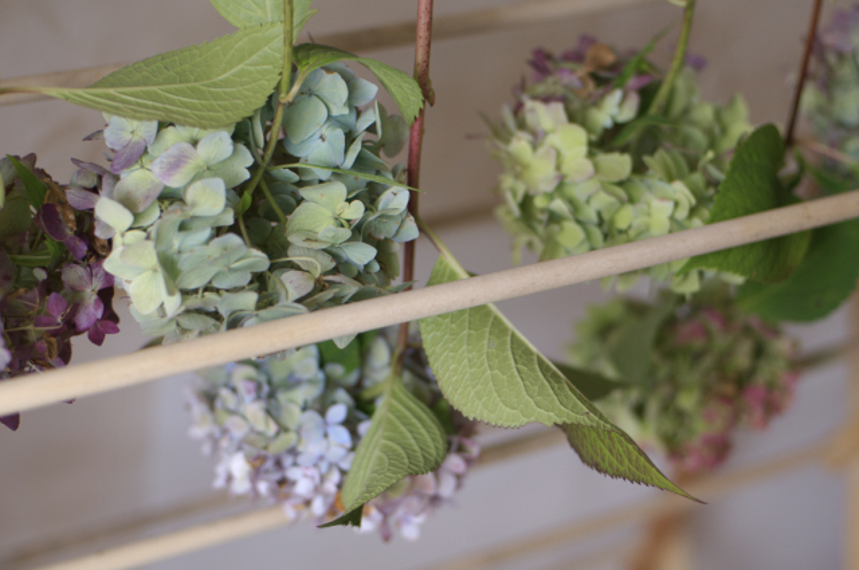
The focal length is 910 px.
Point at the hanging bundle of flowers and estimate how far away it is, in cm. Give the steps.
Location: (322, 432)
Endpoints: (191, 408), (475, 456)
Span in the image = sqrt((475 - 191)**2 + (456 - 408)**2) = 288 px
Actual span ~ 17.6 cm
Depth = focal length * actual span / span in the image = 910 * 17.6 / 288 = 55.6 cm
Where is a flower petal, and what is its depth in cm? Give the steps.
Location: (177, 165)
Endpoints: (155, 175), (199, 156)
Span in the image = sqrt((199 - 155)**2 + (175 - 156)**2) = 48 px
Actual span ~ 2.1 cm
Depth = focal length * actual span / span in the image = 910 * 2.1 / 48 = 39.8 cm
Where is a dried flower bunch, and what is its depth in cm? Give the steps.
Location: (261, 232)
Endpoints: (105, 262), (400, 168)
Span in the image = sqrt((400 - 105)**2 + (262 - 168)**2) = 310 px
Actual span ~ 14.2 cm
Depth = focal length * actual span / span in the image = 910 * 14.2 / 310 = 41.7 cm
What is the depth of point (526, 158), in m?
0.538
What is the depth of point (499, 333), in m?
0.470
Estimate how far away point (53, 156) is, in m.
0.664
